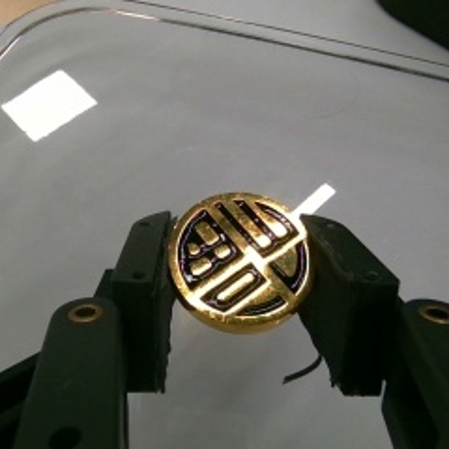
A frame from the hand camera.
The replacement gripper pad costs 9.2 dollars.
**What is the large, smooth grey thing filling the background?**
a tabletop or similar flat surface

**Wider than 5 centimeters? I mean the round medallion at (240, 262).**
no

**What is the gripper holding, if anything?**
a round gold and black medallion

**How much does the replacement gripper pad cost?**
9.2 dollars

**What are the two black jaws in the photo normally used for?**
gripping and holding objects

